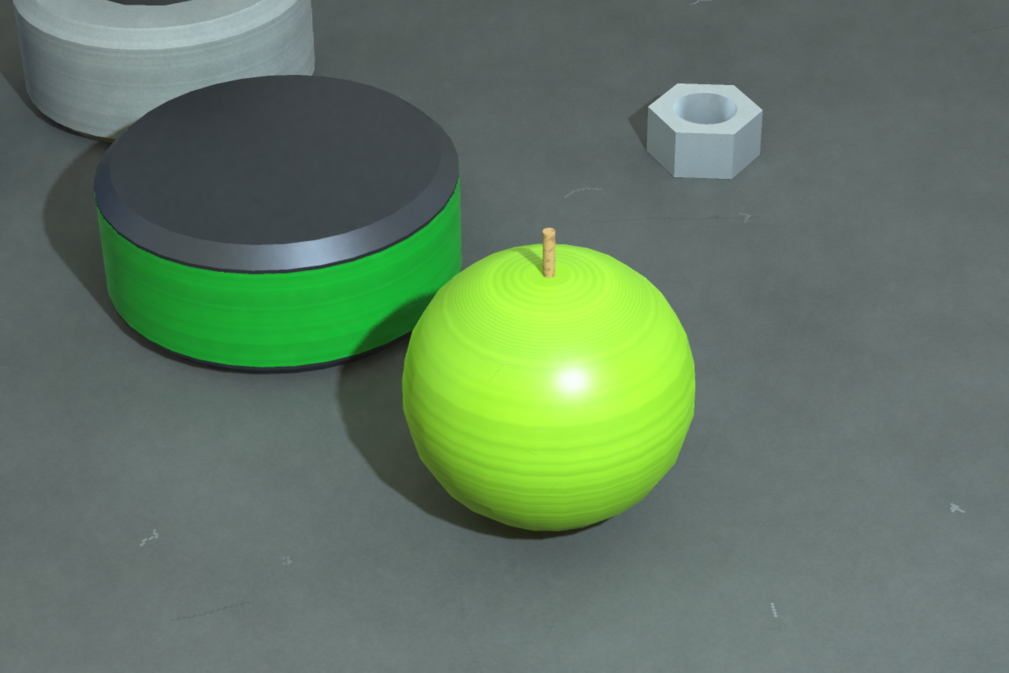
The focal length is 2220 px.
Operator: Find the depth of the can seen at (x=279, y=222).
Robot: approx. 49.3 centimeters
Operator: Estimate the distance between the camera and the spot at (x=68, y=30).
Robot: approx. 57.3 centimeters
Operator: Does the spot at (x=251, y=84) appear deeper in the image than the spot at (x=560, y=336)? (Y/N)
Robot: Y
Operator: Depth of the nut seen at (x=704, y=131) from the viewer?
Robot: approx. 56.6 centimeters
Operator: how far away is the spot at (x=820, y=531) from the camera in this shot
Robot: approx. 45.9 centimeters
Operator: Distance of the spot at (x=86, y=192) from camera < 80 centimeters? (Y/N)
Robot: Y
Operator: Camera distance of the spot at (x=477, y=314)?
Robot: approx. 43.4 centimeters
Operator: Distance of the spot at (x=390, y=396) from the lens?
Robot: approx. 49.8 centimeters
